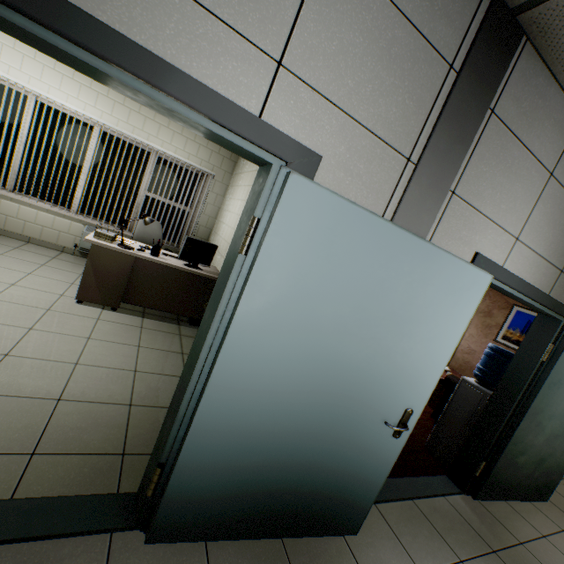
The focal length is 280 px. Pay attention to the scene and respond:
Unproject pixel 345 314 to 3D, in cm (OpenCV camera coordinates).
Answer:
(33, 17, 147)

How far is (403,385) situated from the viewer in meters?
1.75

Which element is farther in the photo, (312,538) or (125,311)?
(125,311)

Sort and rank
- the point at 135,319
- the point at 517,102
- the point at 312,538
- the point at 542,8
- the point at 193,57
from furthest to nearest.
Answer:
1. the point at 135,319
2. the point at 312,538
3. the point at 517,102
4. the point at 542,8
5. the point at 193,57

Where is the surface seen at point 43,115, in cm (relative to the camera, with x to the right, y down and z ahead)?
(-378, -265, 447)

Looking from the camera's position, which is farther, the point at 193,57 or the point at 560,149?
the point at 560,149

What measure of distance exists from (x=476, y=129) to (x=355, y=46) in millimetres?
876

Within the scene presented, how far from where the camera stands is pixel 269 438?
154cm

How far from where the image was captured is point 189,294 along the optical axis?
418 centimetres

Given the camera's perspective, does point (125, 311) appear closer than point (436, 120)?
No

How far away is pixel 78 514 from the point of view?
150 centimetres

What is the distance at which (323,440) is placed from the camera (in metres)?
1.67

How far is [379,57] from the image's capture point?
1289mm

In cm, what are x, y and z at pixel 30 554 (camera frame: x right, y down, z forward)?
(-116, 126, 130)

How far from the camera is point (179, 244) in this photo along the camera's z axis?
6051 millimetres

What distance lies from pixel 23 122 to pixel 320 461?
6484mm

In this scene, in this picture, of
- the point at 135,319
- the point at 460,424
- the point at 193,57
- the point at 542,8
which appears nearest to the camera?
the point at 193,57

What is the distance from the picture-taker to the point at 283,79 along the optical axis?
1166 mm

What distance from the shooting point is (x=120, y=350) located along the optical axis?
120 inches

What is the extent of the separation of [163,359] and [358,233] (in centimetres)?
275

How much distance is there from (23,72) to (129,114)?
147 centimetres

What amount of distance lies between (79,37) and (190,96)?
35 cm

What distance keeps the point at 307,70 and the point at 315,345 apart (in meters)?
1.25
